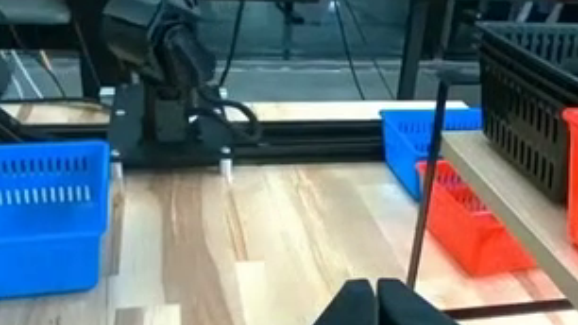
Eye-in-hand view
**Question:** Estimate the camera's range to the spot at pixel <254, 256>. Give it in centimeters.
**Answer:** 50 centimeters

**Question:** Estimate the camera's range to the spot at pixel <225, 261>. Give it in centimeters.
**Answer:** 49 centimeters

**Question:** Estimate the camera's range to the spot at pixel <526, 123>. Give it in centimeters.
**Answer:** 30 centimeters

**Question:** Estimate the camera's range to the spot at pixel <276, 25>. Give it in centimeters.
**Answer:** 365 centimeters

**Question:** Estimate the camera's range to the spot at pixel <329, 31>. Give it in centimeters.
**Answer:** 371 centimeters

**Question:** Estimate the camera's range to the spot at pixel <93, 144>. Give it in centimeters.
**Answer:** 53 centimeters

